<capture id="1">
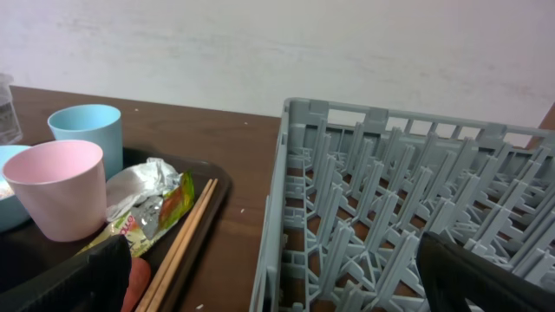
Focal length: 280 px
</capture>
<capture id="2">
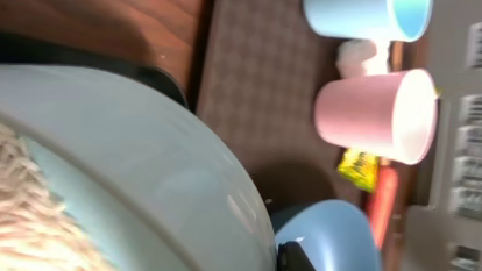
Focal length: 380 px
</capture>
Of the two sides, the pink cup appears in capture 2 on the right.
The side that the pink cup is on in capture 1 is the left.
